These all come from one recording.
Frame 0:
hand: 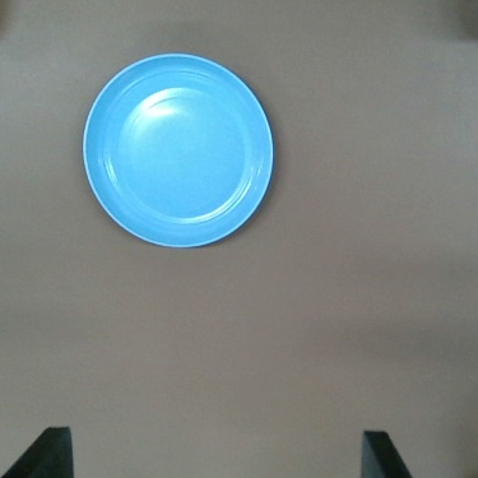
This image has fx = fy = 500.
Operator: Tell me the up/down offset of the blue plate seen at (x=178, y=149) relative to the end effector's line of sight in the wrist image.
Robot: 5.4 in up
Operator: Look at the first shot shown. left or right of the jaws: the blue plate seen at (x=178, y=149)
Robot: Left
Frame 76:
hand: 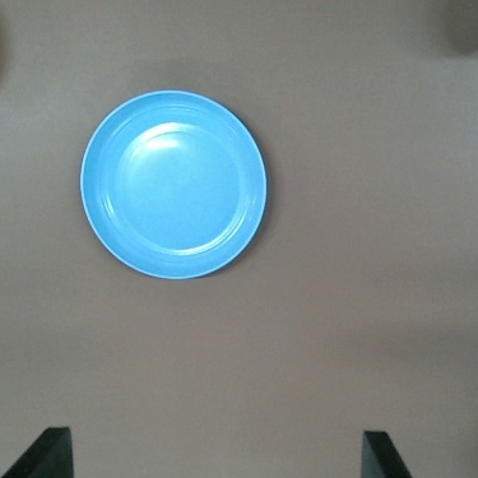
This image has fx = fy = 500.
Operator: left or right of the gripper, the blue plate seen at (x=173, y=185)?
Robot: Left
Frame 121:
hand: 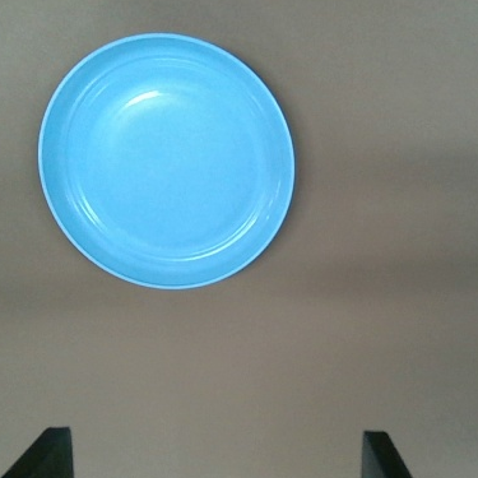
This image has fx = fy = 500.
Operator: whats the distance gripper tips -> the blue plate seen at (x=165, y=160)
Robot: Approx. 11.1 in
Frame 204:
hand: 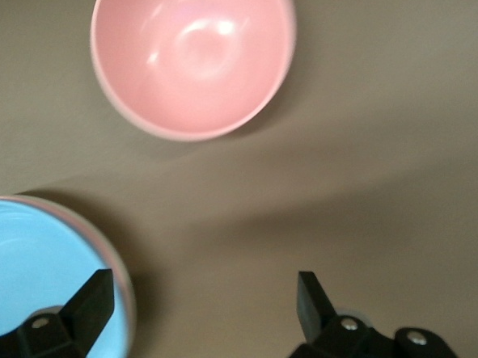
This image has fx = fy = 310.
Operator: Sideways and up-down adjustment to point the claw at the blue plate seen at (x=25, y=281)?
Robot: 7.0 in left / 2.4 in down
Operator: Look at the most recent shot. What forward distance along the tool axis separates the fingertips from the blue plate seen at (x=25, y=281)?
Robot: Approx. 4.7 in
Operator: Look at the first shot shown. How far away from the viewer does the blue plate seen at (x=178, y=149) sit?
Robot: Approx. 20.9 in
